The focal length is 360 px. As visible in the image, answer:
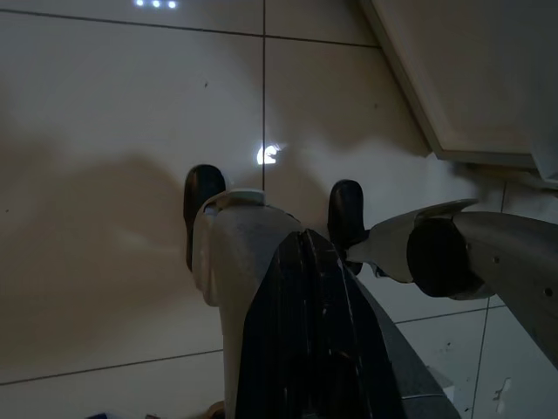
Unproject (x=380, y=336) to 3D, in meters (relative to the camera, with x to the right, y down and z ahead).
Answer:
(0.020, 0.026, 0.072)

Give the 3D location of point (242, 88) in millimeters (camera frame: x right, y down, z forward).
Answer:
(-66, -204, 600)

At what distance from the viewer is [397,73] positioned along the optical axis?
65.2 cm

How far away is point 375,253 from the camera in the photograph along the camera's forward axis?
21.29 inches

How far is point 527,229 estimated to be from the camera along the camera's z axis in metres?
0.299

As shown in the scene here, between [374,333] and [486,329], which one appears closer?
[374,333]

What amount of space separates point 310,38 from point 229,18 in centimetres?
14.3

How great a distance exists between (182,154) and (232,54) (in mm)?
183

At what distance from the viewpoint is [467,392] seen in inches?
35.58

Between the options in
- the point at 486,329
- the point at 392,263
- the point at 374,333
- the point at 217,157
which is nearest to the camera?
the point at 374,333

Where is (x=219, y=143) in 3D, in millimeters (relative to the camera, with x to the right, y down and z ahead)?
(-107, -112, 609)

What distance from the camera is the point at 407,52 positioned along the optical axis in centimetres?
60.1

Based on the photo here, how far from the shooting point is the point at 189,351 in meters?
0.675

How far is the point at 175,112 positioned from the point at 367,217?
1.358 ft

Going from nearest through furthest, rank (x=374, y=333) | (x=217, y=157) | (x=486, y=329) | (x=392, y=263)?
(x=374, y=333) → (x=392, y=263) → (x=217, y=157) → (x=486, y=329)

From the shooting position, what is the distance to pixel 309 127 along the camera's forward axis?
65.0cm

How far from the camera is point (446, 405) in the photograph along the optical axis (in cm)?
8.8

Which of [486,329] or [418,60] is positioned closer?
[418,60]

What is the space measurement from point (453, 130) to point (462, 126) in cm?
2.4

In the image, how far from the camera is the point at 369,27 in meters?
0.641

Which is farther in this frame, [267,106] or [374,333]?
[267,106]

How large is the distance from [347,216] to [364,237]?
0.072 m

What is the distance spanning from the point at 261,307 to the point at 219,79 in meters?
0.569
